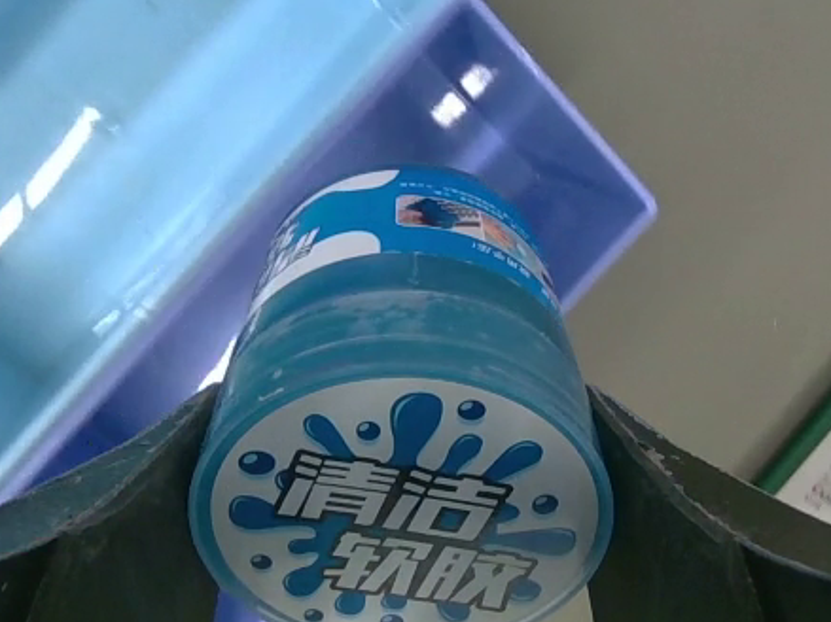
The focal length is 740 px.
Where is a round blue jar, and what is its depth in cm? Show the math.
Location: (402, 492)
Edge pixels: (199, 465), (576, 369)
Apparent size = √((576 - 199)² + (465 - 369)²) = 389 px
Actual size ≈ 5.7 cm
Distance from the camera = focal length · actual size / apparent size = 740 · 5.7 / 389 = 10.8 cm
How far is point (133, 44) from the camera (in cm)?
20.9
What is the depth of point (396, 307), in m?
0.11
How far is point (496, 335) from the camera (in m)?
0.11
